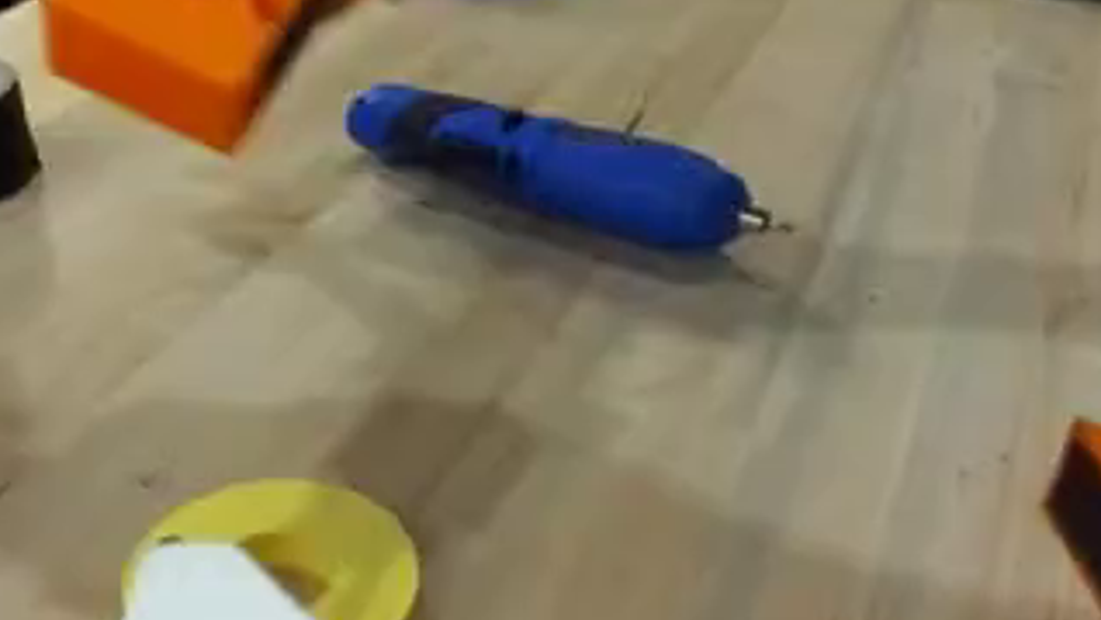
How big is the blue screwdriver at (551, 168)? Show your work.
Actual span: about 21.4 cm
Endpoints: (346, 117), (773, 224)
Span in pixels = sqrt((773 - 346)^2 + (224 - 117)^2) = 440 px
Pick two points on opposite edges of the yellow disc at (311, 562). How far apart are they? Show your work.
Actual span: about 8.5 cm
Endpoints: (161, 520), (415, 591)
Span in pixels = sqrt((415 - 161)^2 + (591 - 520)^2) = 264 px
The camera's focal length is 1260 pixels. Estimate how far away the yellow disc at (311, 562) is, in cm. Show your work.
Depth = focal length * actual span / span in pixels = 1260 * 8.5 / 264 = 40.6 cm
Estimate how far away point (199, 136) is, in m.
0.227
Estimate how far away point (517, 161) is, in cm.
57.9
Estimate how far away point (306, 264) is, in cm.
56.0
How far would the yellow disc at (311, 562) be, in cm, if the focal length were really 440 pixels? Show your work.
Depth = focal length * actual span / span in pixels = 440 * 8.5 / 264 = 14.2 cm
